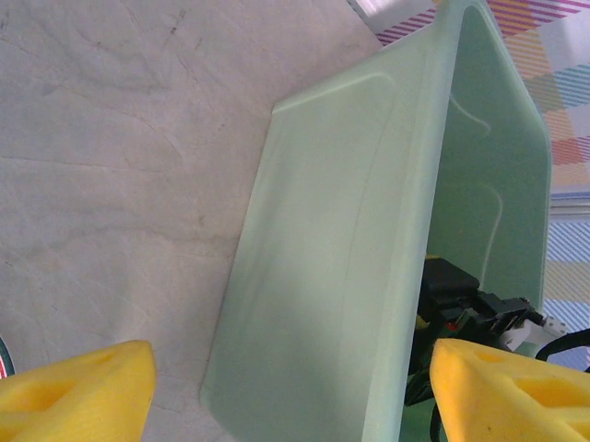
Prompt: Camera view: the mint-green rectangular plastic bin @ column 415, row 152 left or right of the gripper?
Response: Right

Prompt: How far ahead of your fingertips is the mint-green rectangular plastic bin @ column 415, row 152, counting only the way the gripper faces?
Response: 4.7 in

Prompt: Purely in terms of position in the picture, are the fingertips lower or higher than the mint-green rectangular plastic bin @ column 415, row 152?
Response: Lower

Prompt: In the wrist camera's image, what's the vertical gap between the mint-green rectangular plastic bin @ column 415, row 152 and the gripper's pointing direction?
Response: Up by 0.9 in

